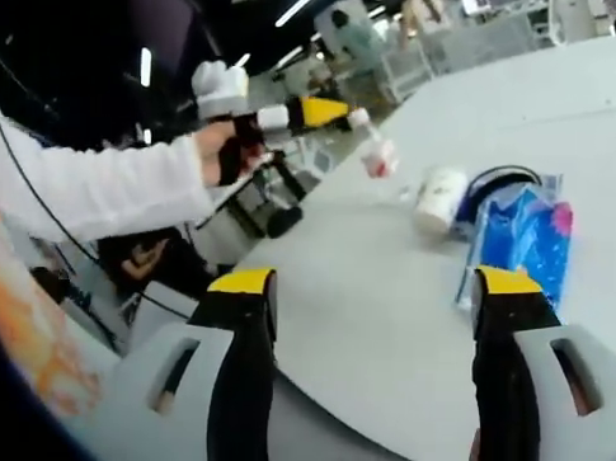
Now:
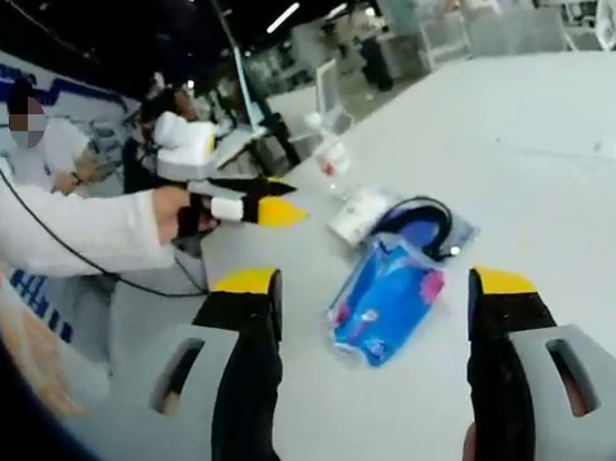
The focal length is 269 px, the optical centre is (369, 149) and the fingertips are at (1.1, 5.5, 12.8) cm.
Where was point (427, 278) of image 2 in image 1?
[556, 215]
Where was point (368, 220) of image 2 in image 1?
[457, 197]
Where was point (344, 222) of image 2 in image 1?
[437, 203]
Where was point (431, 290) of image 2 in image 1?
[564, 224]
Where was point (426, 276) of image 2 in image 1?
[553, 214]
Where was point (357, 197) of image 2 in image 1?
[440, 176]
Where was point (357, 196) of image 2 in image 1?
[439, 175]
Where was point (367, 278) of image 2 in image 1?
[500, 238]
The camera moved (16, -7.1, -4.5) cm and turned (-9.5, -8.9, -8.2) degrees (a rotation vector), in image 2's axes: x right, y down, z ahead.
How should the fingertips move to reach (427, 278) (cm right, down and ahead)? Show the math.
Same point in image 1: (556, 215)
Lens distortion: too large to triangulate
Depth by eye ≈ 24.9 cm
Right of the camera ≈ 6.0 cm
Down from the camera ≈ 13.3 cm
From the fingertips = (right, down, depth) − fingertips = (6.0, 13.3, 24.9) − (1.1, 5.5, 12.8) = (4.9, 7.8, 12.1) cm
Between the fingers? no
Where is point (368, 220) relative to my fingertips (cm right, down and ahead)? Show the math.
Same point in image 1: (457, 197)
Lens distortion: small
With the camera's turn undone = (457, 197) rotated by (9.5, 8.9, 8.2) degrees = (499, 169)
Parallax in x = 499 − 368 = 131 px
Pixels from centre = 499 − 369 = 130 px
Depth = (focal length × move right − pixels from centre × move ahead) / parallax = (269 × 16 − 130 × (-4.5)) / 131 = (4304 − (-585)) / 131 = 4889 / 131 = 37.3 cm
Right of the camera ≈ 0.0 cm
Down from the camera ≈ 10.0 cm
From the fingertips = (right, down, depth) − fingertips = (0.0, 10.0, 37.3) − (1.1, 5.5, 12.8) = (-1.1, 4.5, 24.5) cm
Between the fingers? no
